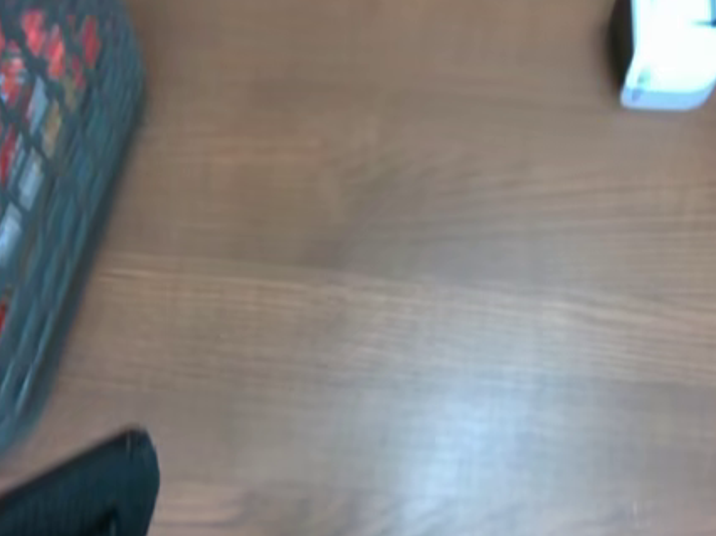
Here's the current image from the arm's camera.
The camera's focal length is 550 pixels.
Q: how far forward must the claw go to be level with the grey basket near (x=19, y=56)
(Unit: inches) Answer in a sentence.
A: Depth-wise, along the approach, the grey basket near (x=19, y=56) lies in front of the fingers by 9.2 inches.
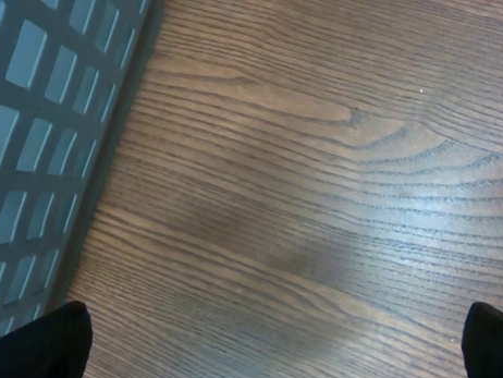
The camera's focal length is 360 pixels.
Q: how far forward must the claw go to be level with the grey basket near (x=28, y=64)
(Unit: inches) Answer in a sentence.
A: Depth-wise, along the approach, the grey basket near (x=28, y=64) lies in front of the fingers by 3.3 inches.
